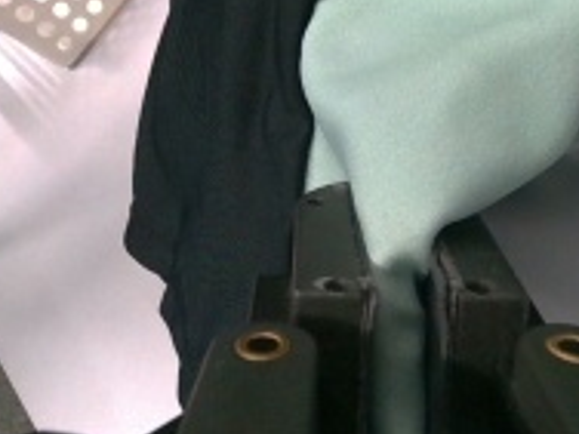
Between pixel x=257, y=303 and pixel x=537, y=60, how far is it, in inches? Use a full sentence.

The vector from pixel x=537, y=60 to pixel x=257, y=303 has a length of 1.9 inches.

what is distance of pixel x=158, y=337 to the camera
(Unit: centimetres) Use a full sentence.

Pixel x=158, y=337 appears at a camera distance of 29.0 centimetres.

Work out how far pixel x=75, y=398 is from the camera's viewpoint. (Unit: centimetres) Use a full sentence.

Pixel x=75, y=398 appears at a camera distance of 30.3 centimetres.

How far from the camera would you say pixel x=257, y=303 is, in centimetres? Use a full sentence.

Pixel x=257, y=303 lies at roughly 8.9 centimetres from the camera.

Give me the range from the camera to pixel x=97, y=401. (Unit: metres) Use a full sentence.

From the lens, pixel x=97, y=401 is about 0.296 metres away.

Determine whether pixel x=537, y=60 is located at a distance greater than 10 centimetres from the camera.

no

